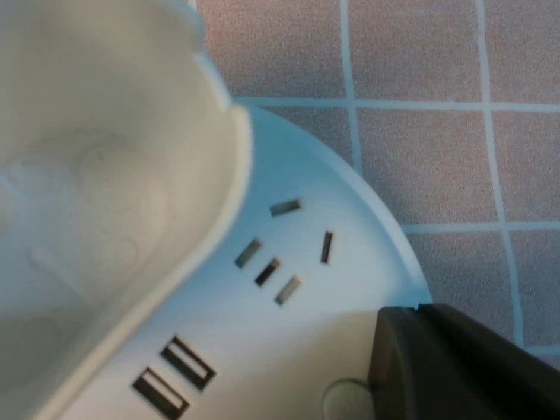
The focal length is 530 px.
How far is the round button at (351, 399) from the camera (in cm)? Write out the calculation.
Physical span ≈ 1.1 cm
Endpoints: (323, 399), (372, 399)
Apparent span = 372 − 323 = 49 px
Depth = focal length × physical span ÷ apparent span = 530 × 1.1 ÷ 49 = 11.9 cm
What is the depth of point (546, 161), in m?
0.17
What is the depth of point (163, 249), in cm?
11.0
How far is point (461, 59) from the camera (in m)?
0.17
